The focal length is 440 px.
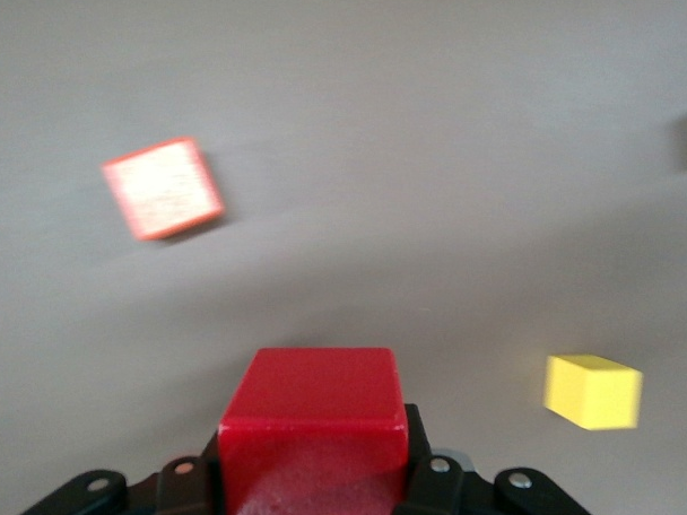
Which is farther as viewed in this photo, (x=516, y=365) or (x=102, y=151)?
(x=516, y=365)

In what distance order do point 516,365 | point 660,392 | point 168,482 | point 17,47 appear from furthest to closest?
point 660,392
point 516,365
point 17,47
point 168,482

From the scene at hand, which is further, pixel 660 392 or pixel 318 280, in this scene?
pixel 660 392

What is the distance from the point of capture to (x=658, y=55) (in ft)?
1.361

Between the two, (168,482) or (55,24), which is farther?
(55,24)

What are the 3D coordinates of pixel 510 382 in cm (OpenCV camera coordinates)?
(14.9, 11.2, 38.7)

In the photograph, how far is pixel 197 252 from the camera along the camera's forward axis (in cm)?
31.6

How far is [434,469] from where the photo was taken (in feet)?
0.368

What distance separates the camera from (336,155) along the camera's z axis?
33.8 cm

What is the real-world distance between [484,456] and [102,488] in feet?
1.166

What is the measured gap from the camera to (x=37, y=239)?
11.44 inches

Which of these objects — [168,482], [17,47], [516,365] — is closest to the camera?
[168,482]

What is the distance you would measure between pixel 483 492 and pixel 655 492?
1.527 feet

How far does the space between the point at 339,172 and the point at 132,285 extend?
171mm

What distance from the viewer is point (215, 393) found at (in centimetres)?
32.3

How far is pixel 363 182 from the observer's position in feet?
1.131

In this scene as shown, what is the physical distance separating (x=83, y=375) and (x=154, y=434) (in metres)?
0.064

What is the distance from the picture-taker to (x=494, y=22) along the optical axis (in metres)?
0.368

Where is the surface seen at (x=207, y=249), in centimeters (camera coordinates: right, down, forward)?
(-9.8, -0.6, 31.8)

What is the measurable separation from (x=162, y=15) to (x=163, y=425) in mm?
289

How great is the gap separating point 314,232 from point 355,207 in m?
0.038

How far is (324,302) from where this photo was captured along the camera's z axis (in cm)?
34.1

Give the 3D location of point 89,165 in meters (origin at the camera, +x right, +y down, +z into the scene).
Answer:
(-0.171, -0.062, 0.296)
